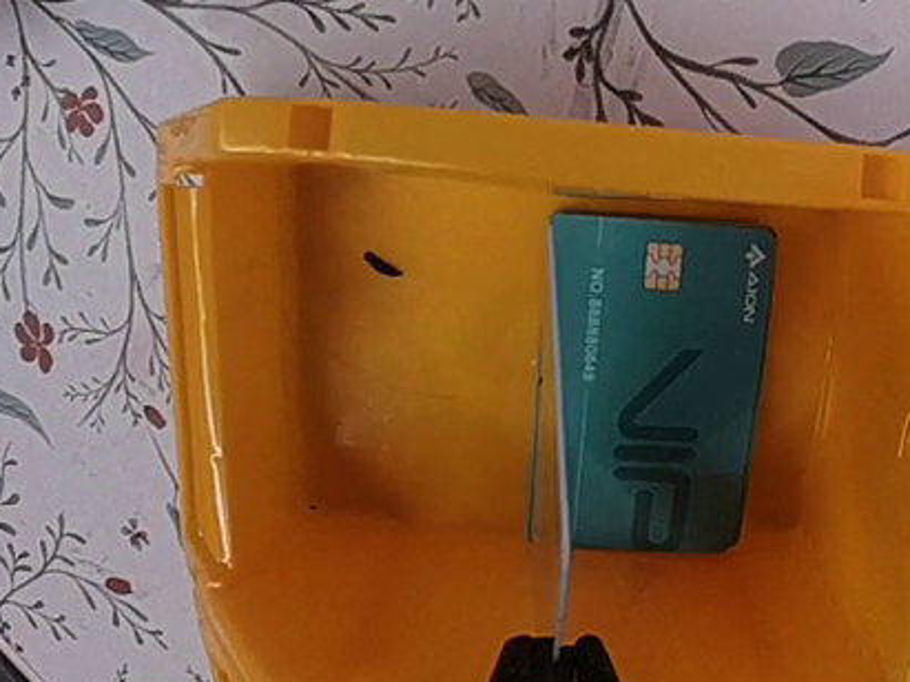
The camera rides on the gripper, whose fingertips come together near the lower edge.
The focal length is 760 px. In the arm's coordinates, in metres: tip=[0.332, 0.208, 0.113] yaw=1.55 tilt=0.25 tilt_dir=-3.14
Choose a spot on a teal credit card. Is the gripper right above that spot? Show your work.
Teal credit card: pixel (660, 300)
Spot straight below the gripper: (552, 418)
Gap right in the picture: about 0.026 m
Gap up in the picture: about 0.031 m
Picture right, in the arm's axes = (cos(yaw), sin(yaw)) = (cos(1.55), sin(1.55)) = (0.021, 1.000)
Picture up, in the arm's axes = (-sin(yaw), cos(yaw)) = (-1.000, 0.021)
Move = gap right * picture right + gap up * picture up = 0.026 * (0.021, 1.000) + 0.031 * (-1.000, 0.021) = (-0.030, 0.027) m
Target = tip + move = (0.332, 0.208) + (-0.030, 0.027) = (0.302, 0.235) m
Distance to move = sqrt((-0.030)^2 + 0.027^2) = 0.040 m
Lined up (within 0.02 m)? 0.040 >= 0.02, so no
